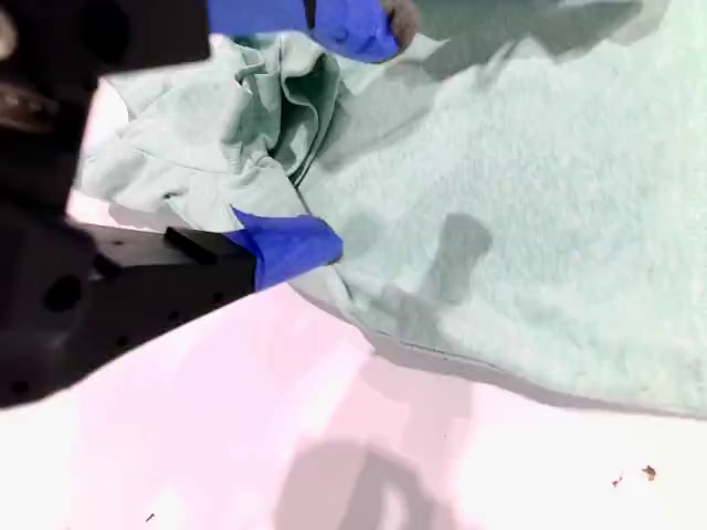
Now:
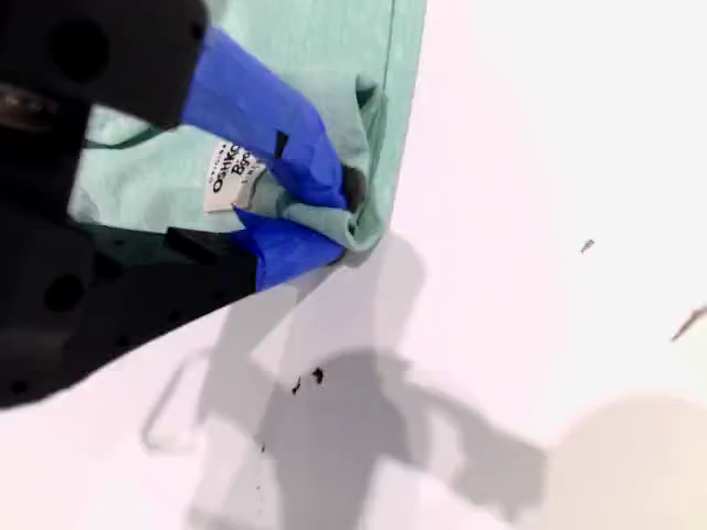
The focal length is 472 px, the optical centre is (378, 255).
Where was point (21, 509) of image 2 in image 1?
out of view
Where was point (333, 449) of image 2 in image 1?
out of view
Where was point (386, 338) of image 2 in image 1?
out of view
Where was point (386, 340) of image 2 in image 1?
out of view
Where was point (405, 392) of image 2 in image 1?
out of view
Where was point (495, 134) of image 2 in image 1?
out of view
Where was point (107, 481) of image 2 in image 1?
out of view
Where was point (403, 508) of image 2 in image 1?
out of view
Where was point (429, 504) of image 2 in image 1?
out of view
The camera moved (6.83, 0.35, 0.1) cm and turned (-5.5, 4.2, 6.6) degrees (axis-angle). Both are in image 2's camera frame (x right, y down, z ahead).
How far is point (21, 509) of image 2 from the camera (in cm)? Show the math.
Match in image 1: out of view, so can't triangulate
Estimated depth ≈ 16.3 cm
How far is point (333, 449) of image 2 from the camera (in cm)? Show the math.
Match in image 1: out of view, so can't triangulate
Estimated depth ≈ 10.8 cm
